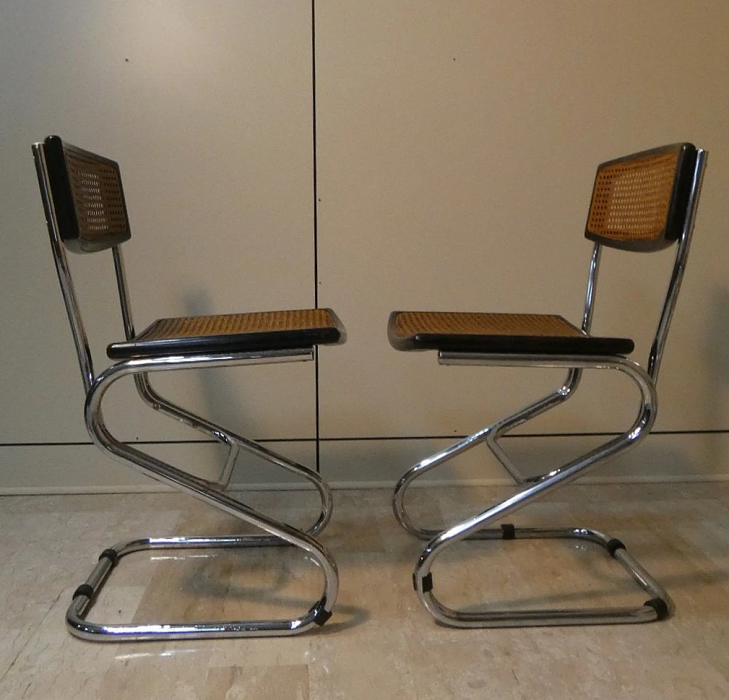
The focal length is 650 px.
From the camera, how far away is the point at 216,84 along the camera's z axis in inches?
58.0

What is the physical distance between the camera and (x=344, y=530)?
4.78 ft

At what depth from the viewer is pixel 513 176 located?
5.08 ft

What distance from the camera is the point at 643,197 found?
1119mm

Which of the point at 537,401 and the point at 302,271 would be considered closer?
the point at 537,401

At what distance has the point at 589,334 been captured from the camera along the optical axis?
1.26m

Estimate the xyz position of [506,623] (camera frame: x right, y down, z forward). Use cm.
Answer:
(24, 47, 110)

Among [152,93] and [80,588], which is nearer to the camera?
[80,588]

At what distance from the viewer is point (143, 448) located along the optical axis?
165 centimetres

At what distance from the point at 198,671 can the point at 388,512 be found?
64cm

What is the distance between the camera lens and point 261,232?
1.54 metres

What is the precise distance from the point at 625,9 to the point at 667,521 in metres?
1.18

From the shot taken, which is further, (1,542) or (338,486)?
(338,486)

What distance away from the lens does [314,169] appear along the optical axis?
1.52 metres

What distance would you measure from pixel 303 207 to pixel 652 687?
116cm

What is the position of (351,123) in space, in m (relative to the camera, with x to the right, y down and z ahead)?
(-0.03, -0.52, 1.50)

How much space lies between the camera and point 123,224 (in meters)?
1.27

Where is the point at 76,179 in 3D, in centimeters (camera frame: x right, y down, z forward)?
(-45, -26, 101)

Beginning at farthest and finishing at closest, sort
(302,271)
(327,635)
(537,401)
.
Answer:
1. (302,271)
2. (537,401)
3. (327,635)

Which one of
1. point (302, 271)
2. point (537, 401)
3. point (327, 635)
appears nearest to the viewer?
point (327, 635)

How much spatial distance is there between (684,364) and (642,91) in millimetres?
686

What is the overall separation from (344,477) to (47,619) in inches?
29.7

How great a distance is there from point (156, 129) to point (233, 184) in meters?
0.21
